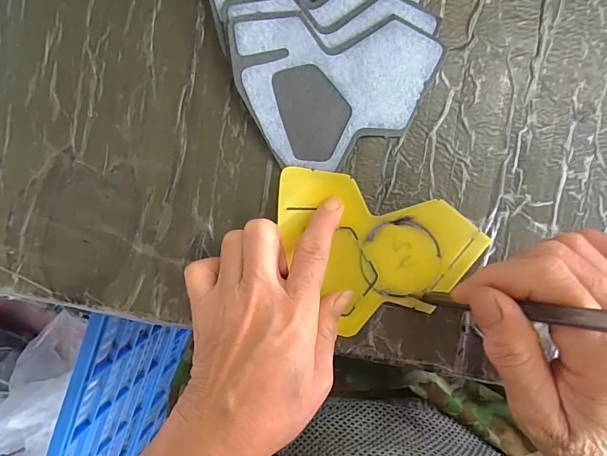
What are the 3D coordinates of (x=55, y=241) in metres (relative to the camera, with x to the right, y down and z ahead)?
(-0.168, 0.009, 0.262)

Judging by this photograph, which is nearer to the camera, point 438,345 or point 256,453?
point 256,453

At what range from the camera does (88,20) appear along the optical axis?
10.05 inches

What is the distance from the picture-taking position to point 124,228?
25.8cm

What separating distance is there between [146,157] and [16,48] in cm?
11.6

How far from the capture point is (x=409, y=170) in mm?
246

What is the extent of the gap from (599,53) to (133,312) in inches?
13.16

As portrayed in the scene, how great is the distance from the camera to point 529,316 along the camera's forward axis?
0.539ft

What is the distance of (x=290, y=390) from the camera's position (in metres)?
0.197

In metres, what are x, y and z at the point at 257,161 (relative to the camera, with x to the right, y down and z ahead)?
(-0.030, -0.043, 0.251)

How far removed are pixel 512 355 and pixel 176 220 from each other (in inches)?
7.97

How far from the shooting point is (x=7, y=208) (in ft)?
0.855

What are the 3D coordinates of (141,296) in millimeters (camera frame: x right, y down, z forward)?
(-107, 45, 255)

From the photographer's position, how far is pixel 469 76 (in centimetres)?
24.2

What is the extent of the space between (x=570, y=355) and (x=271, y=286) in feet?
0.443

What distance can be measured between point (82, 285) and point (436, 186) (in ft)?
0.791

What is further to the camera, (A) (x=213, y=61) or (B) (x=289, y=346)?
(A) (x=213, y=61)

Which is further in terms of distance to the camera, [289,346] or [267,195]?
[267,195]

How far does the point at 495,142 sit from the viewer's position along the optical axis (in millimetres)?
243

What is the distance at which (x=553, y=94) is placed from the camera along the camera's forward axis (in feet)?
0.787

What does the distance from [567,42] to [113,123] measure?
28.9 centimetres
